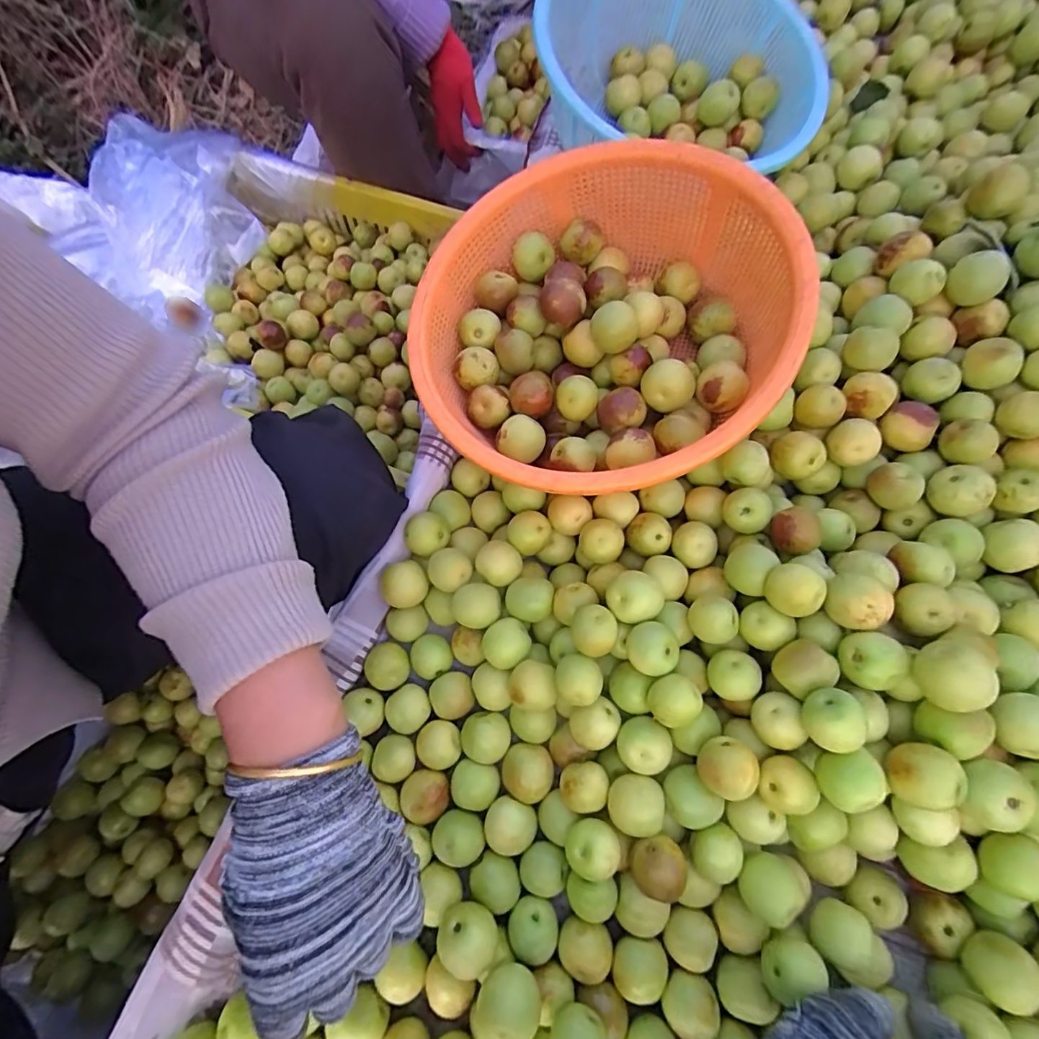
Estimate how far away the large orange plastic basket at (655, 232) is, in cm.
36.9
